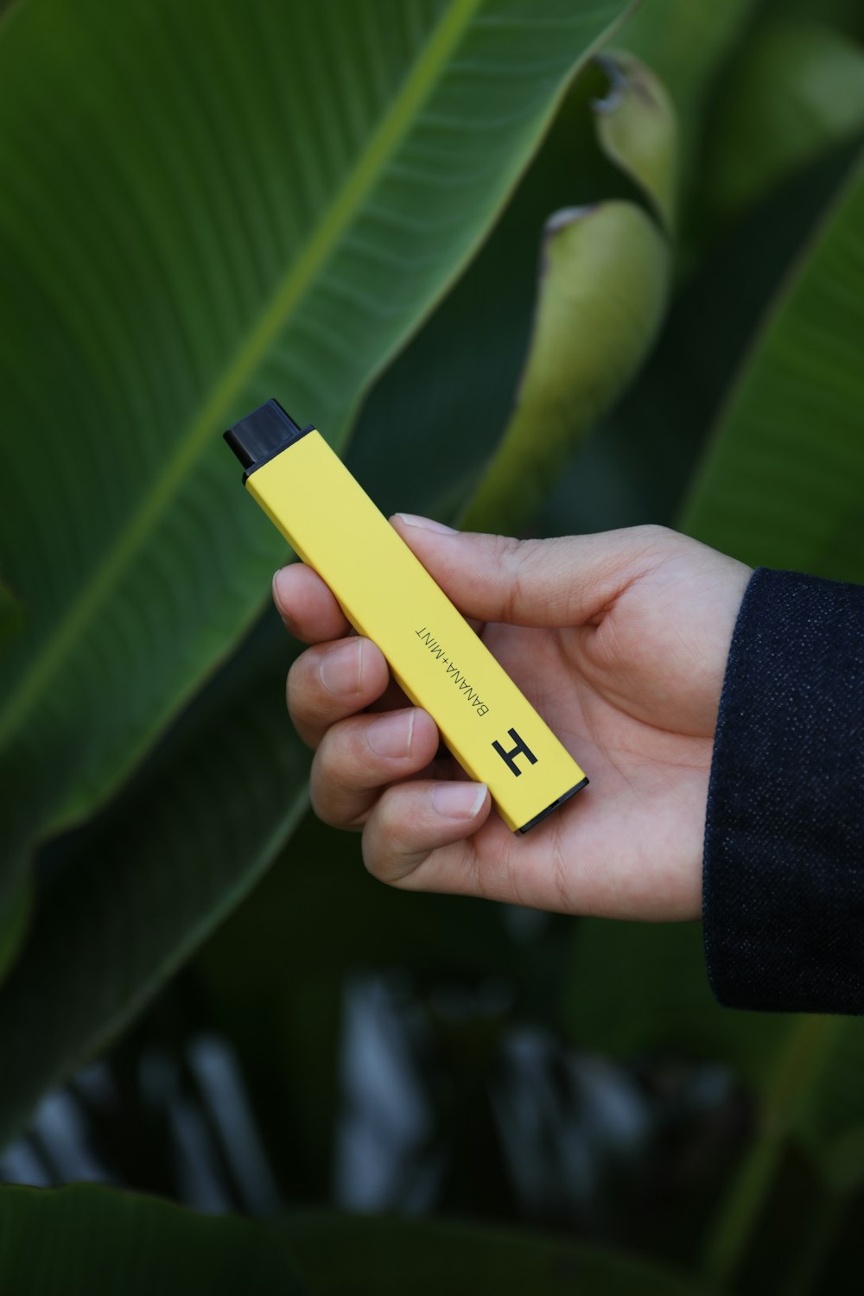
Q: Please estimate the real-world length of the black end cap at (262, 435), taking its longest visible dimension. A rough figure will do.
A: ~14 mm
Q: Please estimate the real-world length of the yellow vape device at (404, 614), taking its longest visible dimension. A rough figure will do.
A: ~105 mm
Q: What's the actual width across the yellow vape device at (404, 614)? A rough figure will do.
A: ~18 mm
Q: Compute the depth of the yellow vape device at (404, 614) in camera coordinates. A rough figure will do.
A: ~376 mm
